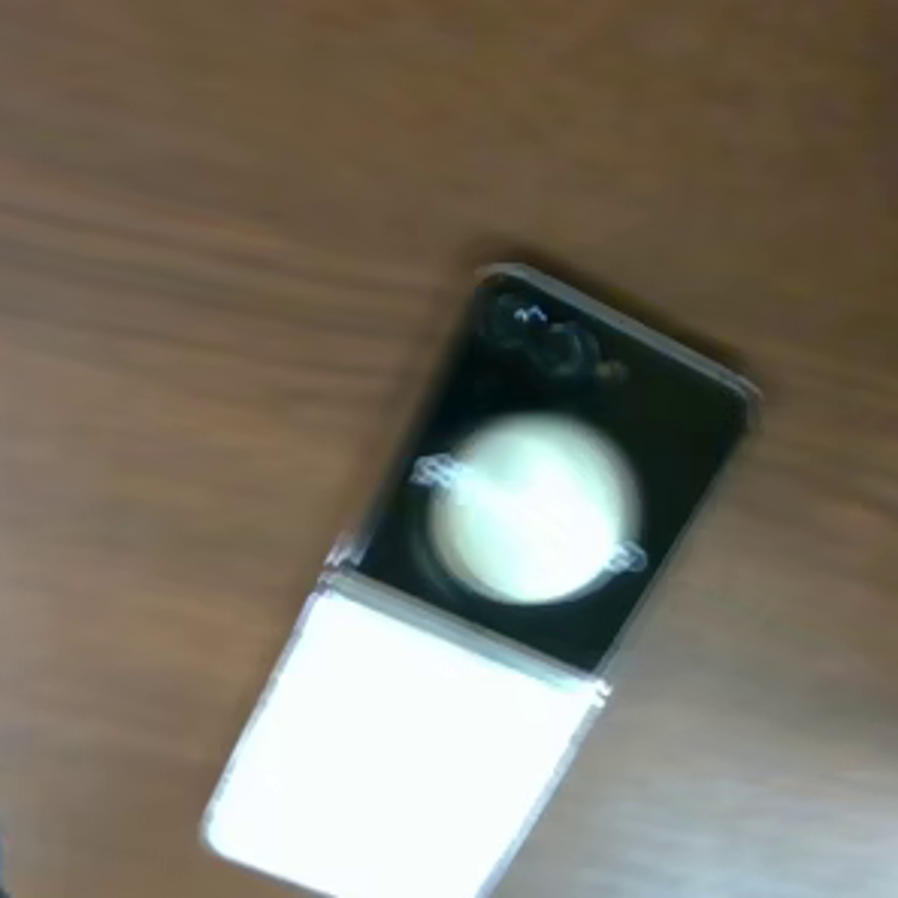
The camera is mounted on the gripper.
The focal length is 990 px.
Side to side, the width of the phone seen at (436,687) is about 7.7 centimetres.
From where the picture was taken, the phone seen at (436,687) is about 24.6 centimetres away.
